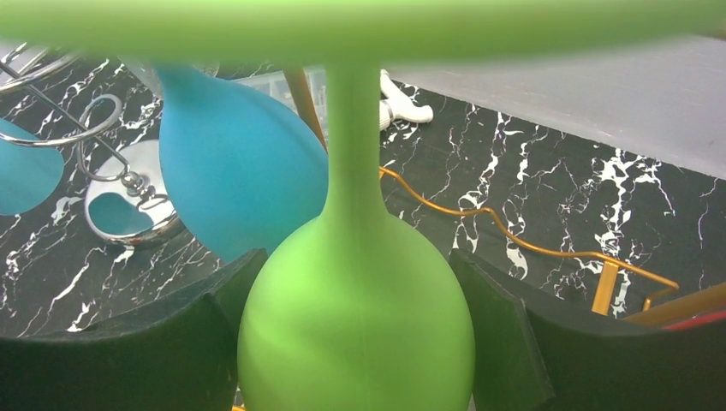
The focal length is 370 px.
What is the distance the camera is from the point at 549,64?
1.277ft

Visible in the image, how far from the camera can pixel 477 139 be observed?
1.471 ft

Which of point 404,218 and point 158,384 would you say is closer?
point 158,384

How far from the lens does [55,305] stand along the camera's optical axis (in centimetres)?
41.1

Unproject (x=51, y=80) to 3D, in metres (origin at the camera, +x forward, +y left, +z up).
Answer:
(0.577, 0.491, 0.203)

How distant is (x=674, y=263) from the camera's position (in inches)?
14.28

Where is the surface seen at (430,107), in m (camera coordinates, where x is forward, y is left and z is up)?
(0.453, -0.081, 0.124)

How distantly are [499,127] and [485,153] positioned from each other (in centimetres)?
4.3

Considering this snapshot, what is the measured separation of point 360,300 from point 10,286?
53.9 cm

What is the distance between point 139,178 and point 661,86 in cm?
56.6

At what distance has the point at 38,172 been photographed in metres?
0.366

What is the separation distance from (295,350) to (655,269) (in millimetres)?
410

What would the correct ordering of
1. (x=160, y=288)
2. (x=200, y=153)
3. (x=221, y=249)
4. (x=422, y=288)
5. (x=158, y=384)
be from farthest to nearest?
1. (x=160, y=288)
2. (x=221, y=249)
3. (x=200, y=153)
4. (x=422, y=288)
5. (x=158, y=384)

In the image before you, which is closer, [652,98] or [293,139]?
[293,139]

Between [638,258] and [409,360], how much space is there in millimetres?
387

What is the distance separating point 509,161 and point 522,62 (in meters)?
0.109

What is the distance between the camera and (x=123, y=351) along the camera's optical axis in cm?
6.1

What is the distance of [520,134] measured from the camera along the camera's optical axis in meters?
0.445

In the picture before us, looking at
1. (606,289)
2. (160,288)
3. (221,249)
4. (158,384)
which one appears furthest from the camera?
(160,288)

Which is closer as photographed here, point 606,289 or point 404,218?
point 606,289

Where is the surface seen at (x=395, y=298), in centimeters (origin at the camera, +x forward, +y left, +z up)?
(8.7, -0.7, -2.1)

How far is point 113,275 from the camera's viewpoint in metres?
0.420

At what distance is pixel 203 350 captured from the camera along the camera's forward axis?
0.088 metres
